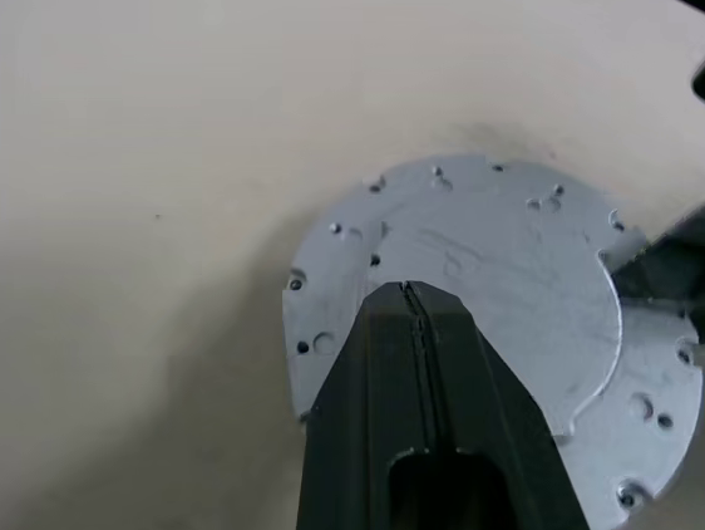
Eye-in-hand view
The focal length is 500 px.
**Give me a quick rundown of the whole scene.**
A round silver metal part with small holes around its rim sits in front of a plain, pale beige surface. A black gripper finger comes up from the bottom and covers some of the part, with more black pieces at the right edge. A soft shadow falls on the surface to the left.

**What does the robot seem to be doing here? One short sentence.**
It seems to be handling or reaching for a round silver metal part.

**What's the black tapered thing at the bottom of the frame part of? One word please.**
Gripper

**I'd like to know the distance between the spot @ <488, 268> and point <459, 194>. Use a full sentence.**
The distance separating the spot @ <488, 268> and point <459, 194> is roughly 25 mm.

